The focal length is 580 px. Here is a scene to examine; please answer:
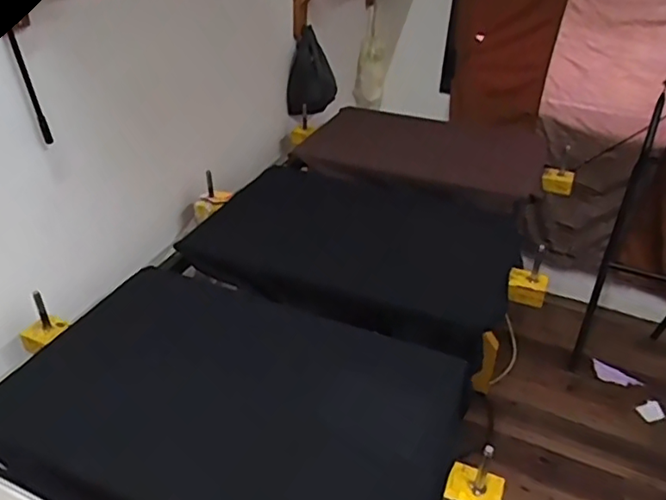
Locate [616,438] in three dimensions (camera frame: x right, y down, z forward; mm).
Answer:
(915, 608, 1871)

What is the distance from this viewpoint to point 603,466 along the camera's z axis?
178.1 cm

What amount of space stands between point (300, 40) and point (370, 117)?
307 mm

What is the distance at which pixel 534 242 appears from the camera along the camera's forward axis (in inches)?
89.97

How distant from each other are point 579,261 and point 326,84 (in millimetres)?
1315

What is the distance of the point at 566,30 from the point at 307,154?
0.963m

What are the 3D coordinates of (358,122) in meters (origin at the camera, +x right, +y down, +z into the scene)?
(0.068, -0.336, 1.534)

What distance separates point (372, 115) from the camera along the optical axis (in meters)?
1.561

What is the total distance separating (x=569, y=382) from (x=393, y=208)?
1.080m

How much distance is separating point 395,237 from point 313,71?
1.729 ft

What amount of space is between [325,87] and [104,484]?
3.960ft

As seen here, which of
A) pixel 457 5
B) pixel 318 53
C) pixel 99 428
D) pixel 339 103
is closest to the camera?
pixel 99 428

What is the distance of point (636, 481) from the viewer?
1743mm

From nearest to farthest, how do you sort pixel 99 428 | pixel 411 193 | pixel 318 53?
pixel 99 428 < pixel 411 193 < pixel 318 53

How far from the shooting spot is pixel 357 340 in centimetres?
91.6

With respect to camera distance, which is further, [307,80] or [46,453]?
[307,80]

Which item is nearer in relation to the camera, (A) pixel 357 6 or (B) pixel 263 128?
(B) pixel 263 128

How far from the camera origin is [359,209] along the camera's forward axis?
1.505m

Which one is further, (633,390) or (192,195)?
(633,390)

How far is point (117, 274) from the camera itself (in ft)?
4.553

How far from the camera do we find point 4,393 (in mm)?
910

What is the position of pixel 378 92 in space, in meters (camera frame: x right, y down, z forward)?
(0.168, -0.579, 2.133)

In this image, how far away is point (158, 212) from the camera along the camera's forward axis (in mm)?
1447
